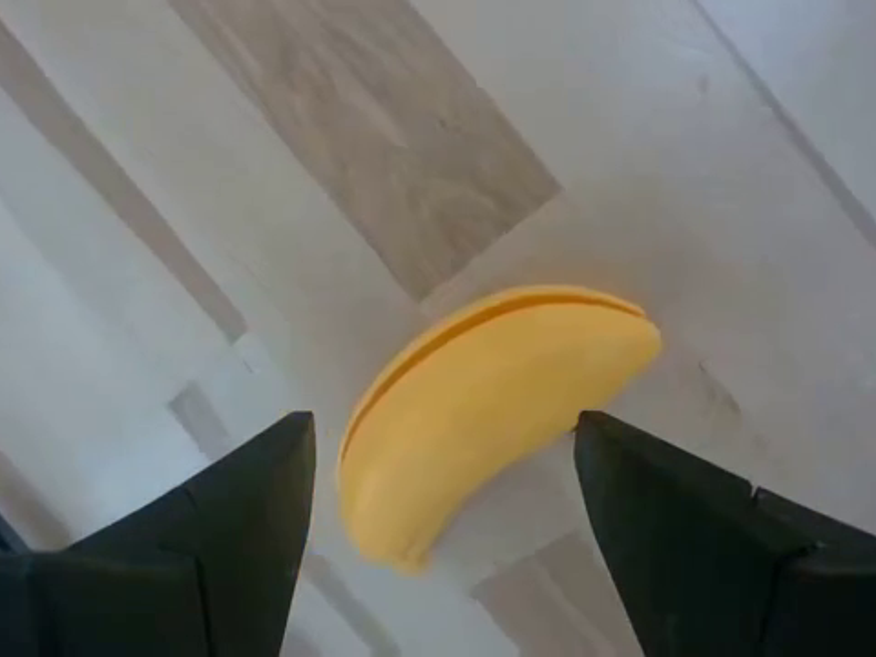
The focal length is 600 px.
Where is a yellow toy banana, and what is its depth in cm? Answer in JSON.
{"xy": [484, 391], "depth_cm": 12.3}
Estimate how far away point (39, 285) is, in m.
0.19
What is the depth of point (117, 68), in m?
0.16
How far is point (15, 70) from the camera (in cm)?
17.4
